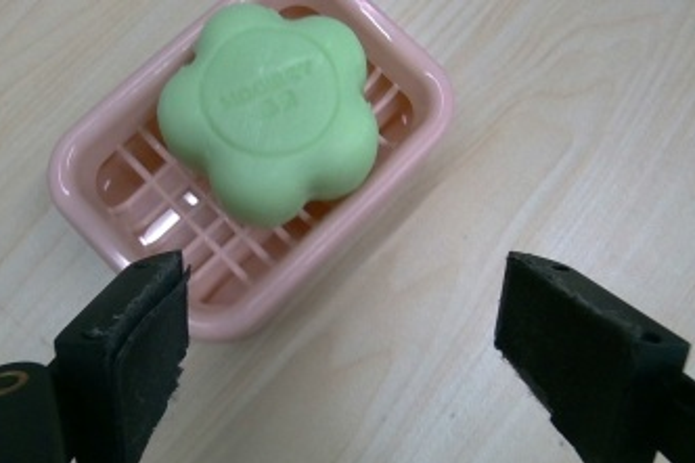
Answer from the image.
The green flower-shaped soap is the target; the vertical direction the pink rectangular plastic soap dish at [135, 204] needs to travel in the image is up.
For the pink rectangular plastic soap dish at [135, 204] to get to the green flower-shaped soap, it must be dragged across the image to the right.
